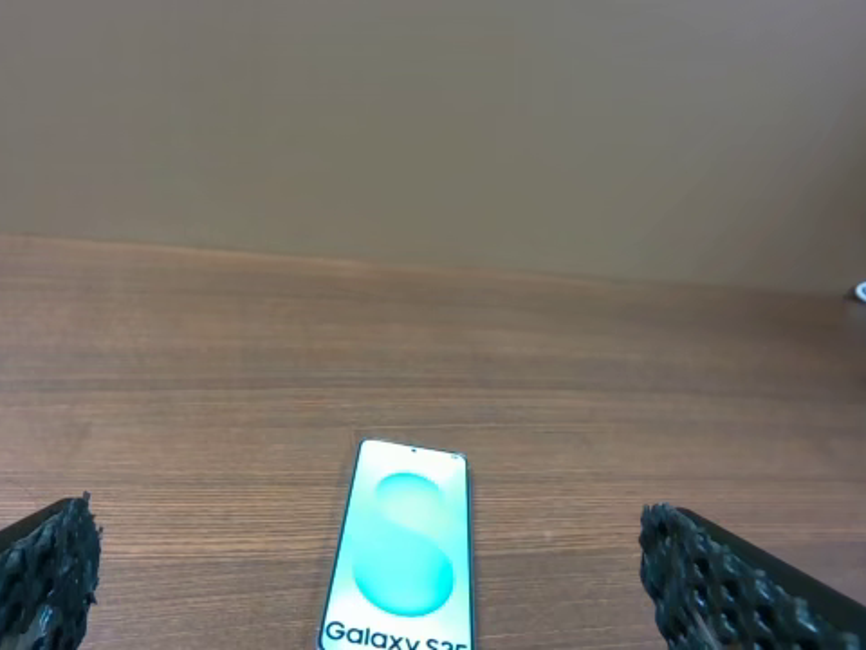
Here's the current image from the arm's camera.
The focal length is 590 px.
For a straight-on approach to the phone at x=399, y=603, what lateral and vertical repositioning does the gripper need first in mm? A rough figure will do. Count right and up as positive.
9, -168
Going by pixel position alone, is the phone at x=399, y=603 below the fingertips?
yes
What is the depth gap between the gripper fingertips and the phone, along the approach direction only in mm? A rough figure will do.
120
